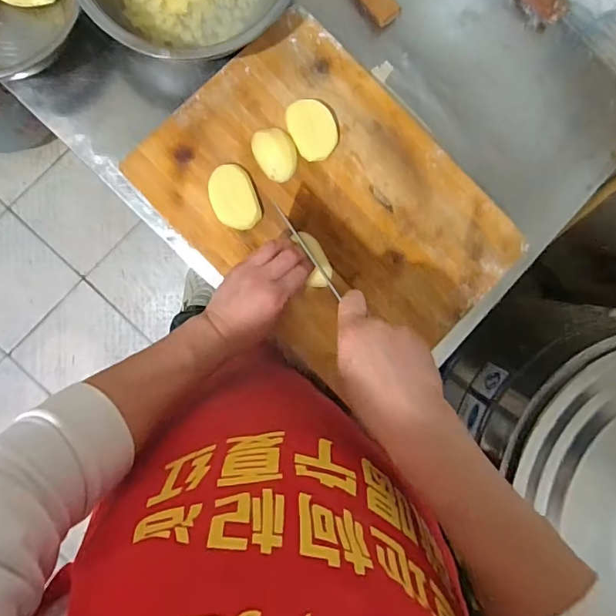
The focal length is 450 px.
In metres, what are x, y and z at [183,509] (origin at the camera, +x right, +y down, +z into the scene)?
(-0.089, 0.135, 0.346)

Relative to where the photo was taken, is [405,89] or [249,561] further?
[405,89]

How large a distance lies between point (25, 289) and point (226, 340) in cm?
111.3

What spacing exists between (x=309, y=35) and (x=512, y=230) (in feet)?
1.184

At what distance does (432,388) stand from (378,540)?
11.4 cm

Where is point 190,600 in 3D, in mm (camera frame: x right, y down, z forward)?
(-59, 141, 255)

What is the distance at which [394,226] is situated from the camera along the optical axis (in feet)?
1.839

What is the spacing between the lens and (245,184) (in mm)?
527

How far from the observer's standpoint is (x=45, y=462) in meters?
0.337

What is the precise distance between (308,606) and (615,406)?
20.59 inches

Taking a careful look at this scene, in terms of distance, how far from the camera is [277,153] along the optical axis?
0.526 m

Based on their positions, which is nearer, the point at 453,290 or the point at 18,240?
the point at 453,290

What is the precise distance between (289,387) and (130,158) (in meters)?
0.329

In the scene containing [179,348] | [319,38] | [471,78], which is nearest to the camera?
[179,348]

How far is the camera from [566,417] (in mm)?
603

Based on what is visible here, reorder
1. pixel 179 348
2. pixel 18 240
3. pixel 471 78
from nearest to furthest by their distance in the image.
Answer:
pixel 179 348 → pixel 471 78 → pixel 18 240

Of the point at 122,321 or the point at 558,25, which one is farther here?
the point at 122,321

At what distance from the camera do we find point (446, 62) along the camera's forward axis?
558mm

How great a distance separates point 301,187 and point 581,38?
43.9 cm

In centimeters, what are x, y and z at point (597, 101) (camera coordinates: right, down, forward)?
(40.3, -29.1, 58.4)

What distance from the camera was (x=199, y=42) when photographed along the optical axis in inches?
20.57

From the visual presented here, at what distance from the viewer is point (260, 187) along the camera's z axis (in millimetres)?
535

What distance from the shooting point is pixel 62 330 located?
1.316 meters
